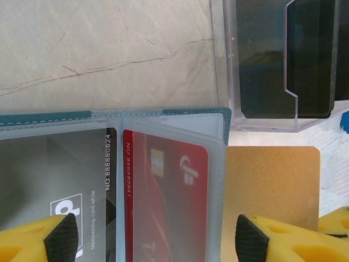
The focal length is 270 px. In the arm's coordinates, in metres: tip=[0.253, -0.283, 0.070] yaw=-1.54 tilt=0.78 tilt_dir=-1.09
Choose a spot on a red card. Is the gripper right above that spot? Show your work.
Red card: pixel (165, 210)
Going straight down, the gripper lands at: (92, 193)
Error right in the picture ~ 0.014 m
Error up in the picture ~ 0.000 m
Picture right, in the arm's axes = (cos(yaw), sin(yaw)) = (cos(-1.54), sin(-1.54)) = (0.031, -1.000)
Picture up, in the arm's axes = (-sin(yaw), cos(yaw)) = (1.000, 0.031)
Move = error right * picture right + error up * picture up = 0.014 * (0.031, -1.000) + 0.000 * (1.000, 0.031) = (0.000, -0.014) m
Target = tip + move = (0.253, -0.283) + (0.000, -0.014) = (0.253, -0.297) m
Length of the move = sqrt(0.000**2 + (-0.014)**2) = 0.014 m
Lined up (within 0.02 m)? 0.014 < 0.02, so yes
